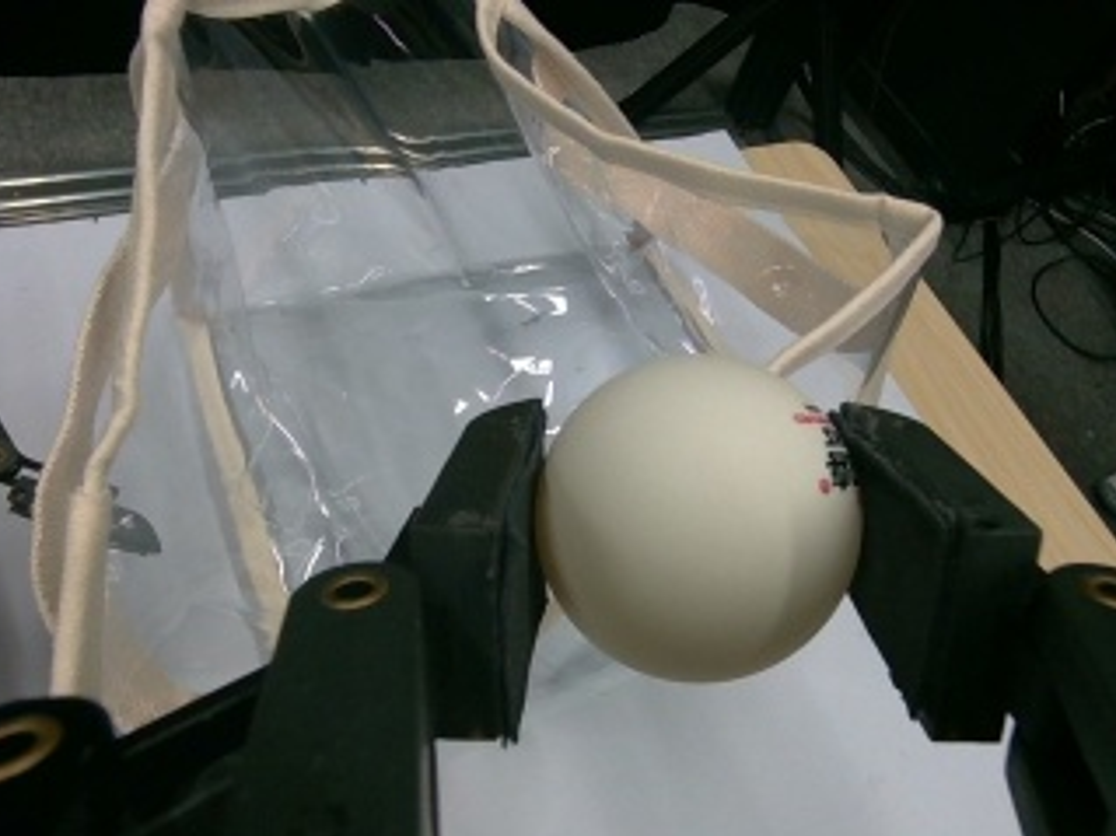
Any idea how wide the white ball near column 697, row 512 is (millimeters)? Answer in JSON.
Answer:
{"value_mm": 36}
For this photo, is the bag near column 376, row 278 or the white ball near column 697, row 512 closer to the camera? Answer in JSON.
Answer:
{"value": "white ball"}
